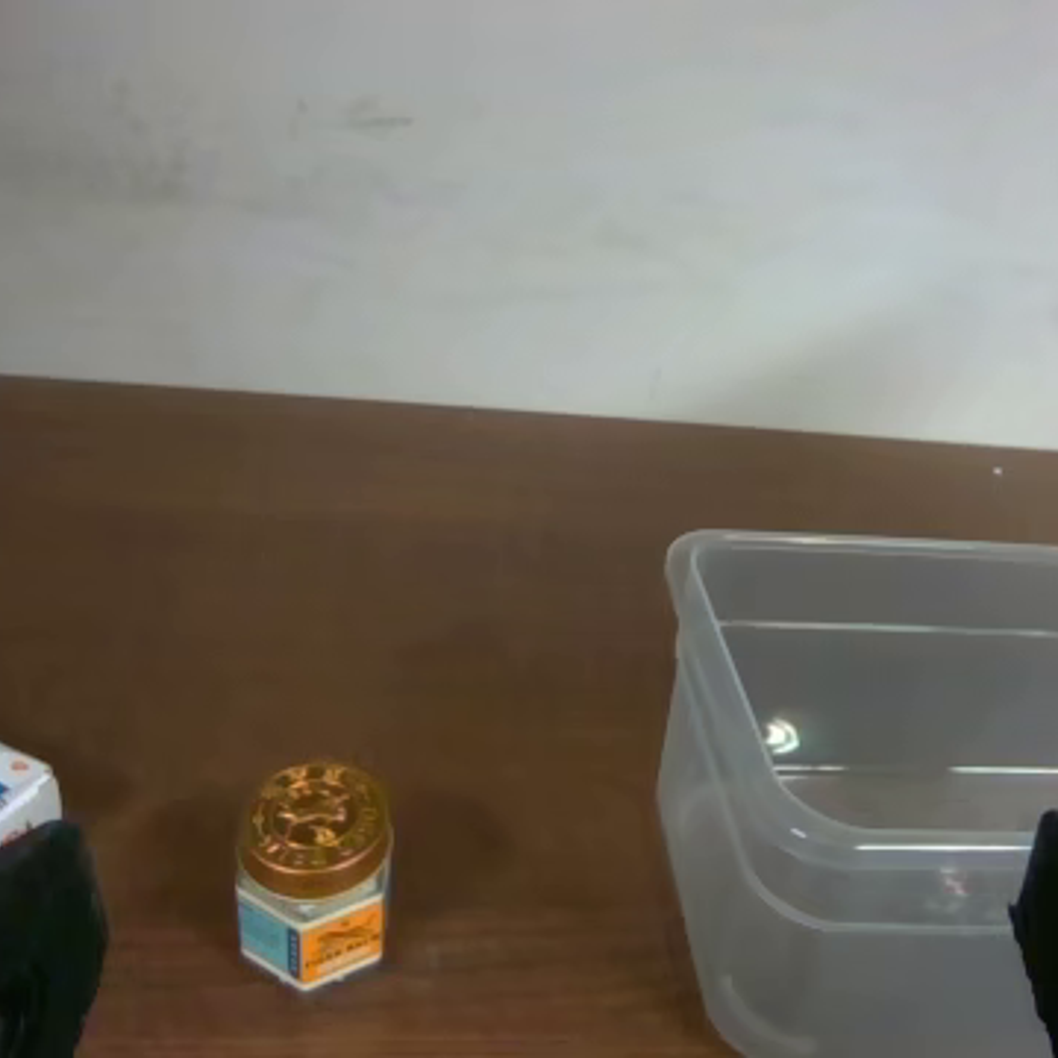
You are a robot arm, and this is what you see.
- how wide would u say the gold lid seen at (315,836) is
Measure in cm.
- ~3.6 cm
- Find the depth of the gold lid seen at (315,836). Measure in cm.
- ~24.5 cm
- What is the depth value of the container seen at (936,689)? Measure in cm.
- ~34.9 cm
